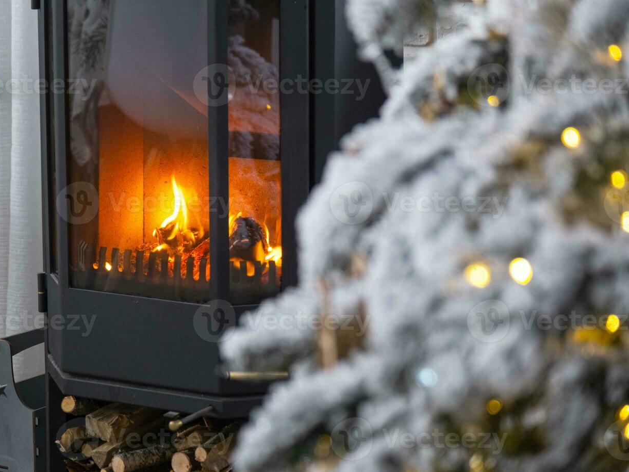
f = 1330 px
Query: Report the depth value at the cut log at (117, 420).
a: 142 cm b: 250 cm
Result: b: 250 cm
Query: Guess how far the burning log at (247, 239) is from the lens.
a: 1232 cm b: 403 cm c: 705 cm d: 231 cm
Result: d: 231 cm
Query: How far back from the lens is the orange fire at (178, 226)?
a: 237 cm b: 379 cm
Result: a: 237 cm
Query: What's the depth of point (114, 270) in this frame?
a: 145 cm b: 240 cm c: 397 cm d: 88 cm
Result: b: 240 cm
Query: Point (469, 136) — depth?
a: 64 cm b: 98 cm c: 150 cm
Result: c: 150 cm
Query: What is the depth value of point (372, 90)?
a: 227 cm b: 139 cm c: 85 cm
Result: a: 227 cm
Query: Quick one: depth of point (286, 156)?
a: 228 cm b: 106 cm
Result: a: 228 cm
